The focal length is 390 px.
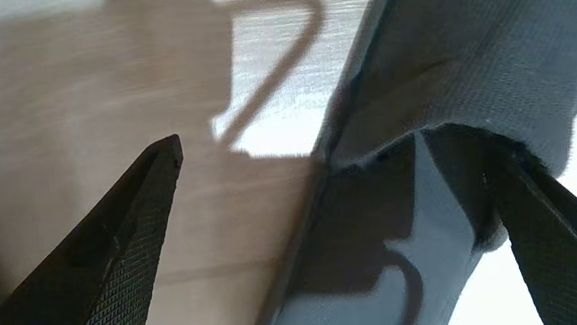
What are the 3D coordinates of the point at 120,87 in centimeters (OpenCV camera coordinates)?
(-6.0, -2.7, 14.3)

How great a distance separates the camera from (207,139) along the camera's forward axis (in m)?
0.155

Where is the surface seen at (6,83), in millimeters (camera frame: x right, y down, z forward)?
(-96, -27, 137)

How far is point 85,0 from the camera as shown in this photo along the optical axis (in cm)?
13.8

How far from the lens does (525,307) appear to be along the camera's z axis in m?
0.183

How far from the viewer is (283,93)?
0.505 feet

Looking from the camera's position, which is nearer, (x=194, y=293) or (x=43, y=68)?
(x=43, y=68)

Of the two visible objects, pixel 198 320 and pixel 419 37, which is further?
pixel 198 320

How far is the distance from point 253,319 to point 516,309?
0.126 meters

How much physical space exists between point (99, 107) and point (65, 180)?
0.030 metres

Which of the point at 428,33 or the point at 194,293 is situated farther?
the point at 194,293

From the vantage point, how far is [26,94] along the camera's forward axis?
0.454ft

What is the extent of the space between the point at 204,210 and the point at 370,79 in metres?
0.085

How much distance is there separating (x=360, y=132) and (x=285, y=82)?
35mm

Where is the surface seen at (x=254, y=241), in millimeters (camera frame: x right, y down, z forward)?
(-14, 34, 169)

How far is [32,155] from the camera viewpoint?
0.143m

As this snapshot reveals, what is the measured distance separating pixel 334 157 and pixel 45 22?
0.377ft

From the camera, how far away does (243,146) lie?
0.517 feet

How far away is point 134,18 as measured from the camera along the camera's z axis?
14.1 cm

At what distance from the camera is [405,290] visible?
0.146 meters

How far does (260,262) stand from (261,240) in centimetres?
1.0
